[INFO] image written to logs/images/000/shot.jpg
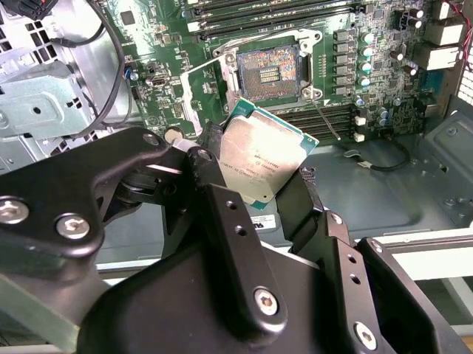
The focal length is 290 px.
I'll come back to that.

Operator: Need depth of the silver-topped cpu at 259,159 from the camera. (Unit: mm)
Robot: 147 millimeters.
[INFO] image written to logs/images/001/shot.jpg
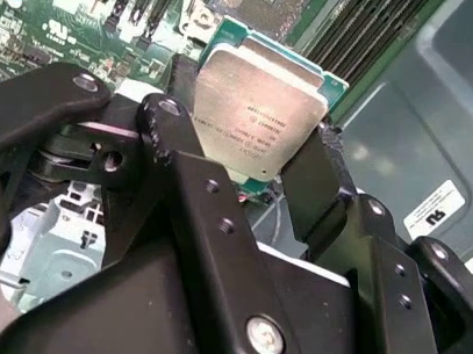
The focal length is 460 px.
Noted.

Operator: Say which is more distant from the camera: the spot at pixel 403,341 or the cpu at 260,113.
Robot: The cpu at 260,113.
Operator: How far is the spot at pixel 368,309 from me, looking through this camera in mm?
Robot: 88 millimeters.
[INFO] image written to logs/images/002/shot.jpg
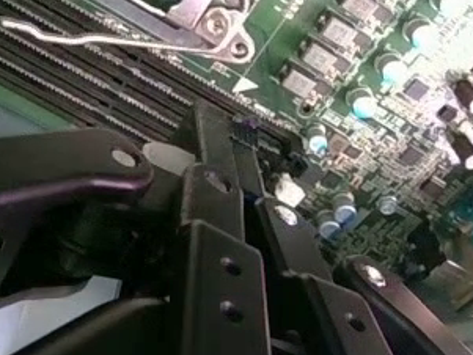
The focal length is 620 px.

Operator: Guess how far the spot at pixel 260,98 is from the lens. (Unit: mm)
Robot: 219 millimeters.
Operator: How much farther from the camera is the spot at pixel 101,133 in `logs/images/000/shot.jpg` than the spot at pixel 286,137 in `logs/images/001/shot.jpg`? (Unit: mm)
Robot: 195 millimeters.
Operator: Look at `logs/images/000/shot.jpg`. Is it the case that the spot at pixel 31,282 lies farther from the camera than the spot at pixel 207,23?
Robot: No.
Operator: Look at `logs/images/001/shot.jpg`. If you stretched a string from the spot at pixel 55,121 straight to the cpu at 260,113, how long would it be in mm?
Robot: 72 millimeters.
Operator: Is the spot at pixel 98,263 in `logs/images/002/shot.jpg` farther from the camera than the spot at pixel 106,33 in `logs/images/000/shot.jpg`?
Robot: No.
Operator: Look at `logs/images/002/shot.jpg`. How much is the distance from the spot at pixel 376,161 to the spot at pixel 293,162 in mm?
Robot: 36 millimeters.
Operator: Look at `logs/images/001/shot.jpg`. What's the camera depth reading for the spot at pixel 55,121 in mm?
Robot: 89 millimeters.
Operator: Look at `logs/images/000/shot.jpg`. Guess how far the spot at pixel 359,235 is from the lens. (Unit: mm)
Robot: 230 millimeters.
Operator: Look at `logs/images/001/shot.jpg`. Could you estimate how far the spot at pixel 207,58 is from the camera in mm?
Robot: 135 millimeters.
